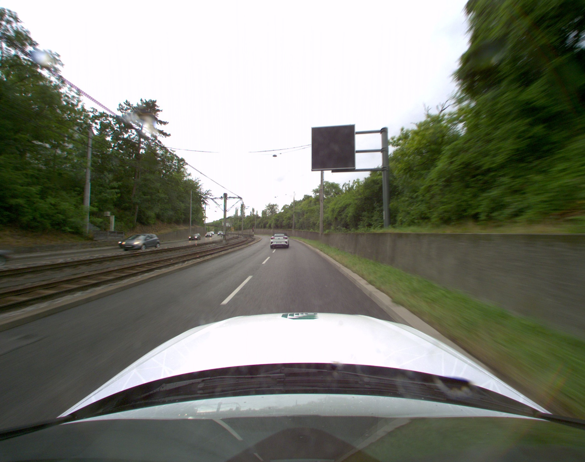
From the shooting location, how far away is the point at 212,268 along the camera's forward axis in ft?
30.6

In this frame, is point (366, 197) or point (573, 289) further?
point (366, 197)

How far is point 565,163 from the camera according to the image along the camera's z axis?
467 centimetres

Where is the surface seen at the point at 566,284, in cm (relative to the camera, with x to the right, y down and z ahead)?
(324, 65, 263)

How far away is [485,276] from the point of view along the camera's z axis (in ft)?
12.3

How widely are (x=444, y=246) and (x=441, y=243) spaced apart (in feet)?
0.51

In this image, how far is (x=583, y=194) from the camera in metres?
3.94

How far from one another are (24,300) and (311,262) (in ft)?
29.8

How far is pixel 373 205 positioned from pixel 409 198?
5397 mm

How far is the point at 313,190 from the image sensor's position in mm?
40682

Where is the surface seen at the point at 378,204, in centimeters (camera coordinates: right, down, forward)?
(552, -172, 1477)

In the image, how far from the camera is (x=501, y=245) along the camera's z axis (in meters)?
3.51

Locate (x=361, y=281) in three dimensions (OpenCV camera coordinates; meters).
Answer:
(1.76, 1.40, 5.96)

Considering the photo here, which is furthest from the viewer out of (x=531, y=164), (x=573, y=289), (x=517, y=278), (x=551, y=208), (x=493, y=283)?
(x=531, y=164)

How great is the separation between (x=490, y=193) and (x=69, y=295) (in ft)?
36.9

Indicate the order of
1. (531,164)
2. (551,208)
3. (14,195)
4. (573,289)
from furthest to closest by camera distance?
1. (14,195)
2. (531,164)
3. (551,208)
4. (573,289)

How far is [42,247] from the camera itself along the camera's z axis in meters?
17.4

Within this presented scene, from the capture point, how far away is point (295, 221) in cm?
6145

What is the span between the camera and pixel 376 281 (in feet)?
18.4

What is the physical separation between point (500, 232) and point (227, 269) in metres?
8.42

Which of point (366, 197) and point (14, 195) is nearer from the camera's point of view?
point (366, 197)

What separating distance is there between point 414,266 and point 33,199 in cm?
2709
